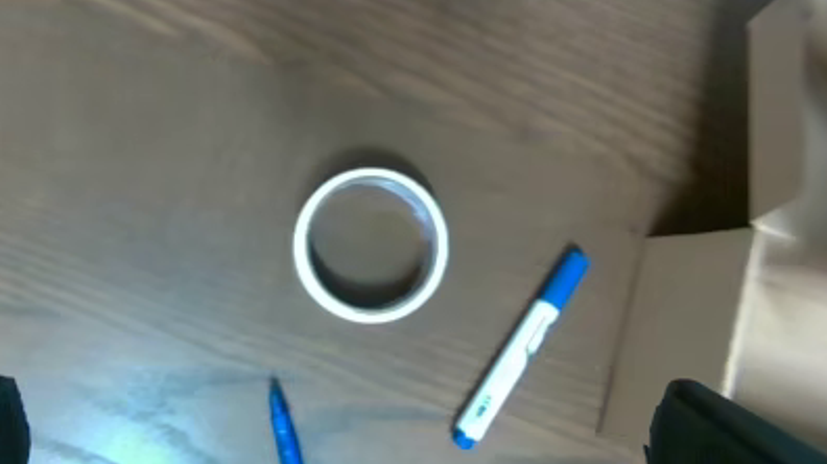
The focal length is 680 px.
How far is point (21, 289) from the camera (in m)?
0.394
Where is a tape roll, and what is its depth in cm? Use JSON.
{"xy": [385, 180], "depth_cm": 41.8}
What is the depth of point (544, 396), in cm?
42.6
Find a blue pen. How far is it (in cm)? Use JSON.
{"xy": [491, 391], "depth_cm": 41.1}
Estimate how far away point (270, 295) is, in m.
0.412
